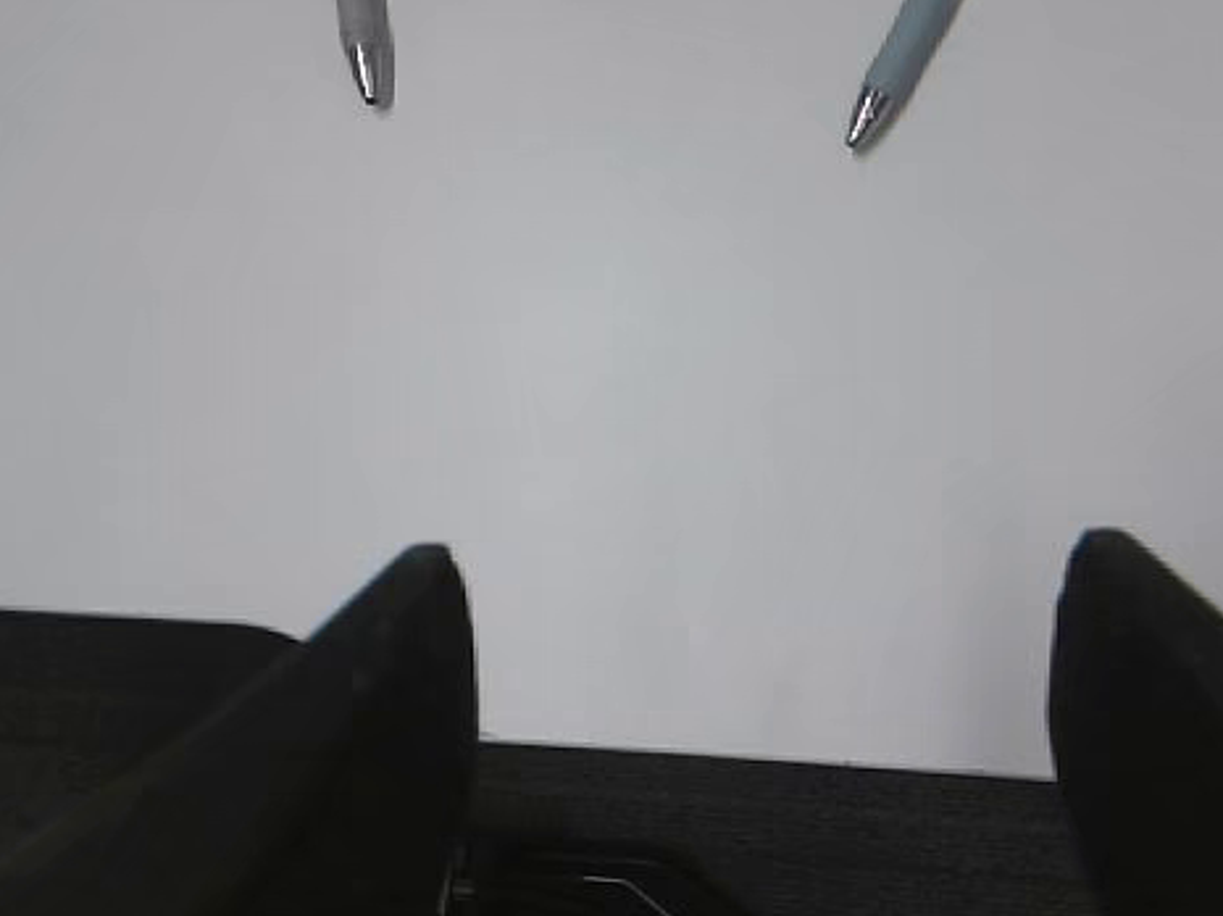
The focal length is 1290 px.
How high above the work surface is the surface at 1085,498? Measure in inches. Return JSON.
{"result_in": 0.0}

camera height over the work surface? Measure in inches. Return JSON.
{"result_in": 12.5}

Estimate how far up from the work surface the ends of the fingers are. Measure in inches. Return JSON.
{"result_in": 7.7}

